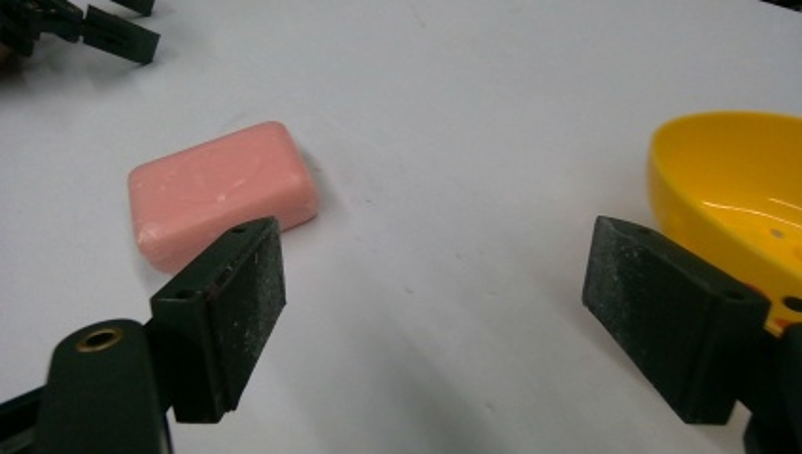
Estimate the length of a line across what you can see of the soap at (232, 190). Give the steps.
Physical span ≈ 7.6 cm
Opposite edges: (132, 228), (306, 162)
Span in pixels = √((306 - 132)² + (228 - 162)²) = 186 px
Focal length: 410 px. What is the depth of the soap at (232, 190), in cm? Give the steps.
Depth = focal length × physical span / span in pixels = 410 × 7.6 / 186 = 16.8 cm
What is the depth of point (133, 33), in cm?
26.9
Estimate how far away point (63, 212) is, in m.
0.211
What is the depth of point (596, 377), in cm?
15.0
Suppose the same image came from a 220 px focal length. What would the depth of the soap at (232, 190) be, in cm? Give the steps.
Depth = focal length × physical span / span in pixels = 220 × 7.6 / 186 = 9.0 cm
